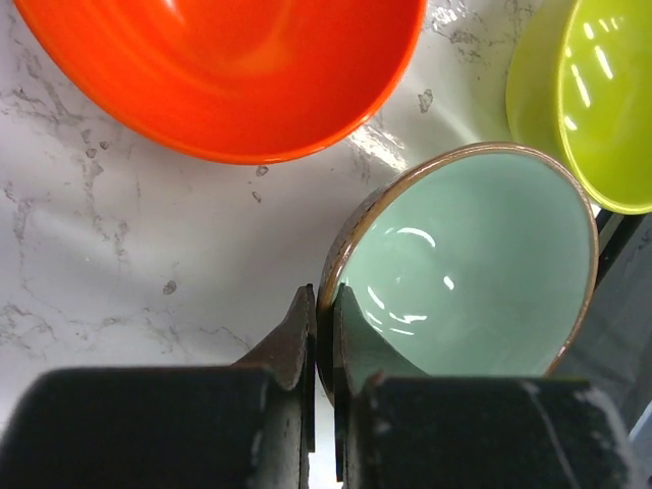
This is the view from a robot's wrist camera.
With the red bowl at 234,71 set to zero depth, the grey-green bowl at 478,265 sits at 4.3 cm.
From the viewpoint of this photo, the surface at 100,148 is 15.0 cm away.
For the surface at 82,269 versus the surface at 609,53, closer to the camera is the surface at 82,269.
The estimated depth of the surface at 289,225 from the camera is 18.1 cm.
